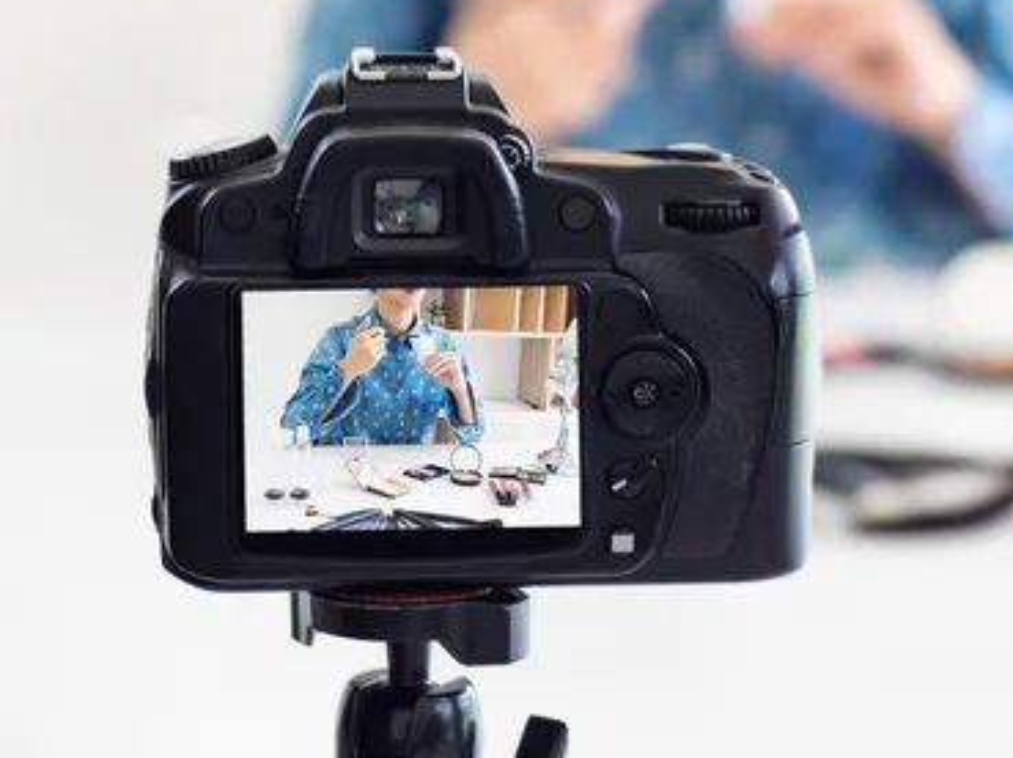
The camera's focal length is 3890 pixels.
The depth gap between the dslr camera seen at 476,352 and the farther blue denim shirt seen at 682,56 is 1127 millimeters.
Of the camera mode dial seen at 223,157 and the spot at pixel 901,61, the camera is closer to the camera mode dial seen at 223,157.
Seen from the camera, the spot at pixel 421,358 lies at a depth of 897 millimeters.
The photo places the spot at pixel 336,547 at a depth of 898 millimeters.
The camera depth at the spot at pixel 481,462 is 905 millimeters.
